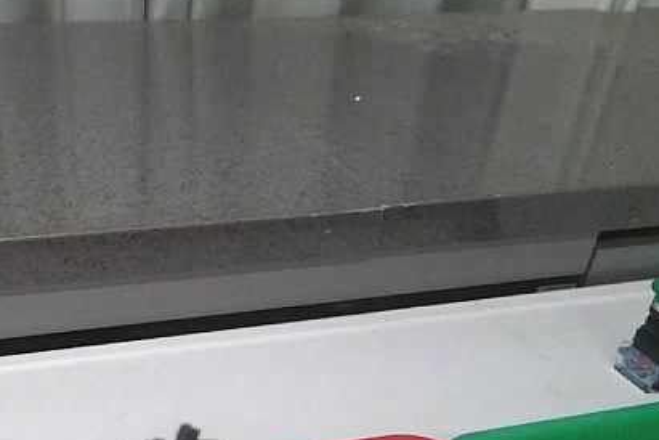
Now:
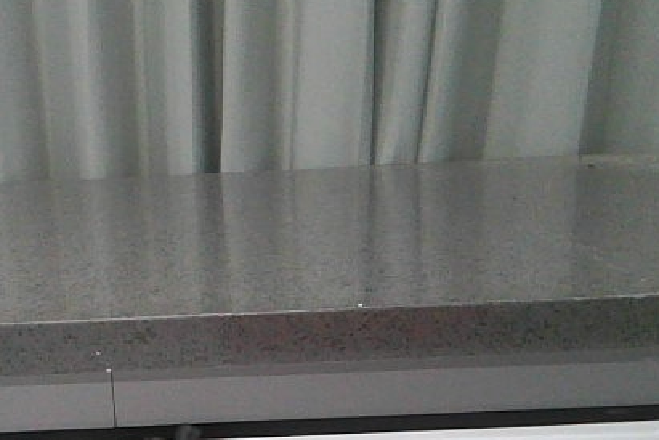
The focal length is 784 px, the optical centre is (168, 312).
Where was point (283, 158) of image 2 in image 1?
[52, 9]
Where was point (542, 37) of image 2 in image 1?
out of view
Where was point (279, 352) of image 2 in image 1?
[41, 275]
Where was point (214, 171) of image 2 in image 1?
out of view
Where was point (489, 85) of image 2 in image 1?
out of view
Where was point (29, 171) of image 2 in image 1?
out of view
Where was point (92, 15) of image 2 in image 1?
out of view
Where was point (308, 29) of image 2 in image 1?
out of view
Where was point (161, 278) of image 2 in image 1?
out of view
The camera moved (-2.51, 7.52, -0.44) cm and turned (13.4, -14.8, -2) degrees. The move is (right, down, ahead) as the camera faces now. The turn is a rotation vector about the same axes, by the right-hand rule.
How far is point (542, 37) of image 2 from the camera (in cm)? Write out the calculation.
Match in image 1: out of view, so can't triangulate
Estimated depth ≈ 108.9 cm
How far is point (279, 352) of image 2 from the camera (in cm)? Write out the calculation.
Match in image 1: (41, 275)
Lens distortion: small
With the camera's turn undone = (41, 275) rotated by (-13.4, 14.8, 2) degrees = (243, 460)
Shift in y = 460 - 352 = 108 px
Pixels from centre = 460 - 312 = 148 px
Depth = (focal length * move down - pixels from centre * move ahead) / shift = (784 * 7.52 - 148 * (-0.44)) / 108 = (5895.68 - (-65.12)) / 108 = 5960.8 / 108 = 55.2 cm
